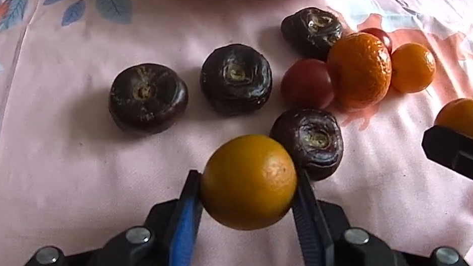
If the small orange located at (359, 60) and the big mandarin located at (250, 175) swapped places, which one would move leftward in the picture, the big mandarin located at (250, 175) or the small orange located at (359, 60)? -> the small orange
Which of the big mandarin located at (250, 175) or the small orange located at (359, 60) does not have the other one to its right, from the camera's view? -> the small orange
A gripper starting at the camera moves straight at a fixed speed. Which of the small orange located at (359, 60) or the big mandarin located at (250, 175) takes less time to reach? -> the big mandarin
